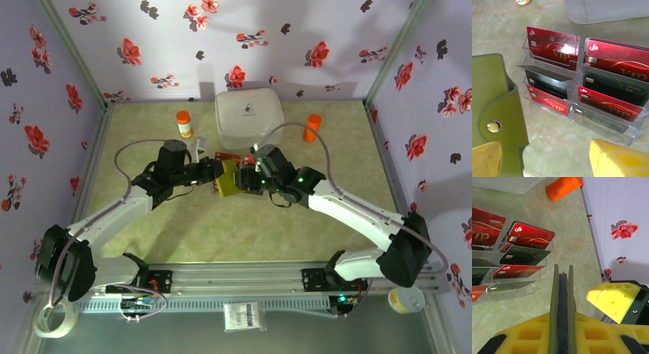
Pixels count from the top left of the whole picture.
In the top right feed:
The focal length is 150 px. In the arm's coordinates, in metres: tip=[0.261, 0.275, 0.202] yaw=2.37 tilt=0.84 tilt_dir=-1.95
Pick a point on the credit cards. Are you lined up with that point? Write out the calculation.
Credit cards: pixel (553, 47)
Where the gripper would land, going straight down: (588, 141)
Error right in the image ~ -0.022 m
Error up in the image ~ 0.139 m
Image right, in the arm's axes = (cos(yaw), sin(yaw)) = (cos(2.37), sin(2.37)) = (-0.717, 0.697)
Image up, in the arm's axes = (-sin(yaw), cos(yaw)) = (-0.697, -0.717)
Move = error right * image right + error up * image up = -0.022 * (-0.717, 0.697) + 0.139 * (-0.697, -0.717) = (-0.081, -0.115) m
Goal = tip + move = (0.261, 0.275) + (-0.081, -0.115) = (0.180, 0.160) m
Distance to move = sqrt((-0.081)**2 + (-0.115)**2) = 0.141 m
Lined up (within 0.02 m)? 0.141 >= 0.02, so no
